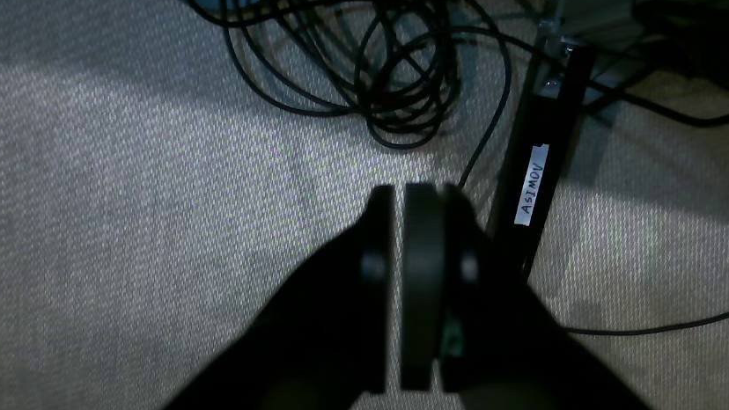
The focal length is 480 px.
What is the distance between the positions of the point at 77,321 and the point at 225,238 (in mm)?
313

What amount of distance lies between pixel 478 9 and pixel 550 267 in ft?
1.311

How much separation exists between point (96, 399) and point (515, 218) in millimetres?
806

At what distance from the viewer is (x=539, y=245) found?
67.0 cm

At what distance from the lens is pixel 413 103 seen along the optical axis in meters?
0.698

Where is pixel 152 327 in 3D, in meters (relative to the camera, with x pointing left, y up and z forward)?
(0.356, -0.211, 0.840)

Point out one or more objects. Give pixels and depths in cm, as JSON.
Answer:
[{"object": "white label", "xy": [538, 170], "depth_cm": 64.3}, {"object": "carpet", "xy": [68, 197], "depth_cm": 81.1}]

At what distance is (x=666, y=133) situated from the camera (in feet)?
2.220

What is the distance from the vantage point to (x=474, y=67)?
684mm

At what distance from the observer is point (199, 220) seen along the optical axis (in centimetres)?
78.7

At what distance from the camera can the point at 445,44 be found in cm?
67.2

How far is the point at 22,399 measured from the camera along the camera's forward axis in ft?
2.981

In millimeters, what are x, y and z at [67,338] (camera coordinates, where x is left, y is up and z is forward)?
(509, -233, 866)

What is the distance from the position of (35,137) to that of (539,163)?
753 mm

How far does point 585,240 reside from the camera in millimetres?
723
